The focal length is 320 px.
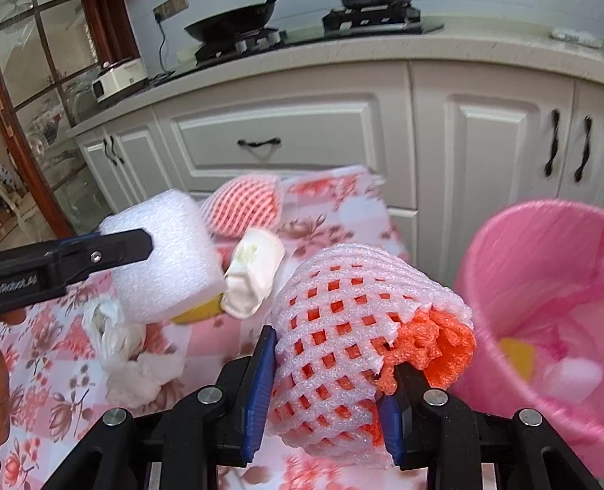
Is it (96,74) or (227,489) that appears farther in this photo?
(96,74)

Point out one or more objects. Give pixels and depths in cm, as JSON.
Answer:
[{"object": "pink lined bin", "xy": [578, 309], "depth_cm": 26.5}]

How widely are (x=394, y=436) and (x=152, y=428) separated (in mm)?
63

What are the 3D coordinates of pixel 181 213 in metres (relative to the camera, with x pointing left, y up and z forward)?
(0.074, 0.019, 0.186)

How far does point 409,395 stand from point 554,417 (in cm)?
11.2

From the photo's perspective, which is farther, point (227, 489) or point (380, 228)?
point (380, 228)

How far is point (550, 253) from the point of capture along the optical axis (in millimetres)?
263

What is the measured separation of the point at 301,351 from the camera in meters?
0.104

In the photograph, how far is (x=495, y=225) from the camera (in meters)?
0.234

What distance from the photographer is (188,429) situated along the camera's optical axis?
6.3 cm

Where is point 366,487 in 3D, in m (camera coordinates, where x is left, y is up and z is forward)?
(-0.041, -0.162, 0.166)

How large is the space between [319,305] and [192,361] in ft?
0.744

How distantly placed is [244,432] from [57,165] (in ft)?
6.284

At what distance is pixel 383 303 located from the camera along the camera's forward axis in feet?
0.326

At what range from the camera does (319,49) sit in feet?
1.618

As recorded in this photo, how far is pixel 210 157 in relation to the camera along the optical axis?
0.862 m

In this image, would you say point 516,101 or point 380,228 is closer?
point 380,228

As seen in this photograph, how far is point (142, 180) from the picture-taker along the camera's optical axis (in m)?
1.134
